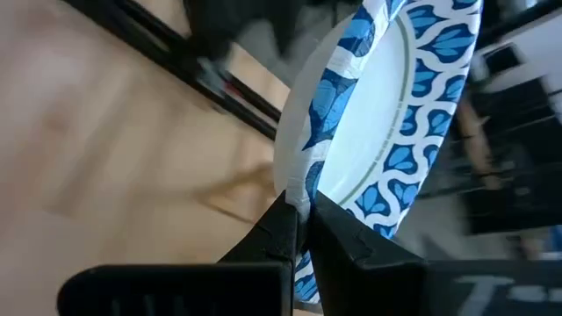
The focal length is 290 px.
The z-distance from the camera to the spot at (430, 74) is 172mm.
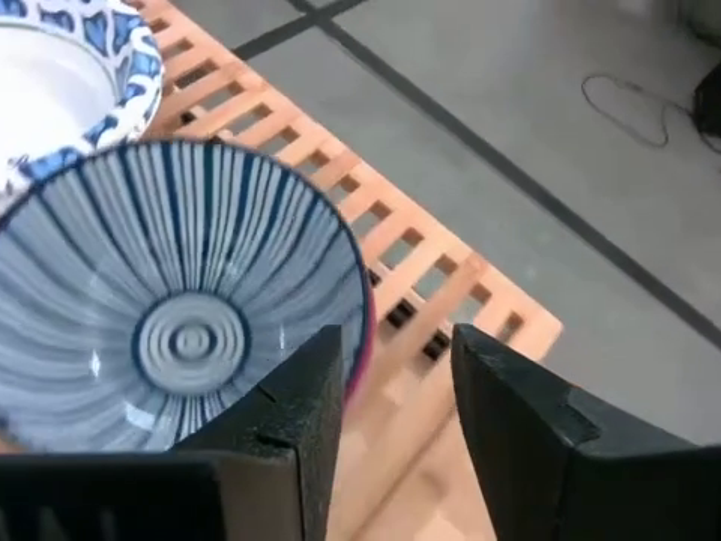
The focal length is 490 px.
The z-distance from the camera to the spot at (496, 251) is 1486mm.
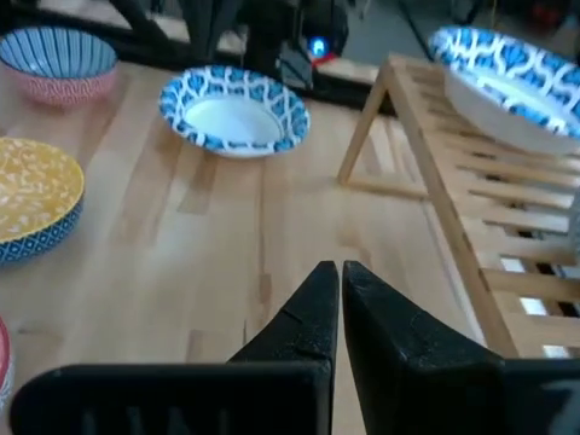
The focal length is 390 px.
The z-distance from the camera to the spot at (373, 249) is 436mm.
